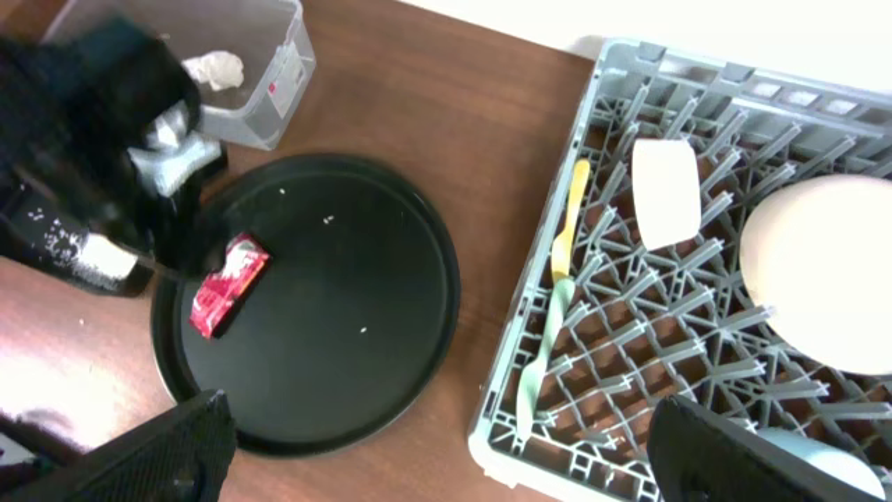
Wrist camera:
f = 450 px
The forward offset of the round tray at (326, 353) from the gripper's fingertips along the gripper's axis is 35 centimeters.
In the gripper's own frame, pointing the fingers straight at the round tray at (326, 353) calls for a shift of 13 centimeters left and 25 centimeters down.
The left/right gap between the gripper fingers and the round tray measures 13 centimeters left.
